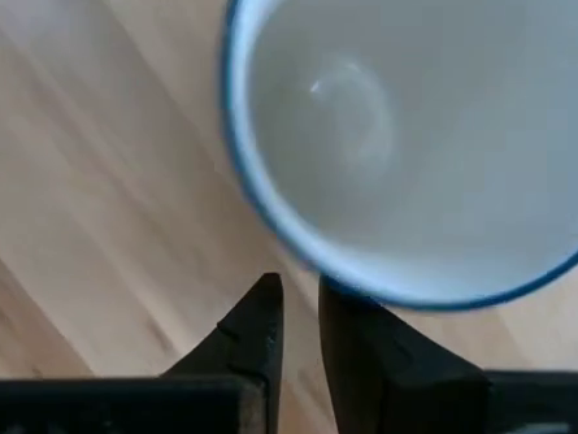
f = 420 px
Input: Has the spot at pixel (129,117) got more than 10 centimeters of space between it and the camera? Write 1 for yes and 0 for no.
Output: 1
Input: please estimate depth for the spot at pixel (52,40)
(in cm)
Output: 20.0 centimeters
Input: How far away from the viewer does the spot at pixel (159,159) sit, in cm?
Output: 21.5 centimeters
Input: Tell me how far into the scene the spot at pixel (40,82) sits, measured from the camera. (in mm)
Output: 201 millimeters
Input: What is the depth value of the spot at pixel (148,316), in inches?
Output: 8.8 inches
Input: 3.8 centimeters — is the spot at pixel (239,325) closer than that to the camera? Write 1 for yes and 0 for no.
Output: 0
